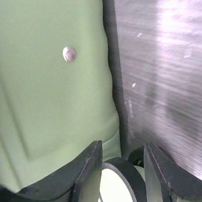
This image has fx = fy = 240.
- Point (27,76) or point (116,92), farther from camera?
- Point (116,92).
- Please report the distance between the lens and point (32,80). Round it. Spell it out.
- Sixteen centimetres.
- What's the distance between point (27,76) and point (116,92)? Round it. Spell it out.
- Eight centimetres.
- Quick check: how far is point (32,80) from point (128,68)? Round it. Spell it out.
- Seven centimetres.
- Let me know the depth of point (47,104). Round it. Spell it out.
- Seventeen centimetres.
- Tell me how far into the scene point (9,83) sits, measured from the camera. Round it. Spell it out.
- Sixteen centimetres.
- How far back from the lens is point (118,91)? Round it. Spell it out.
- Twenty-one centimetres.
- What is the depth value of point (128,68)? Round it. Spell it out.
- Nineteen centimetres.
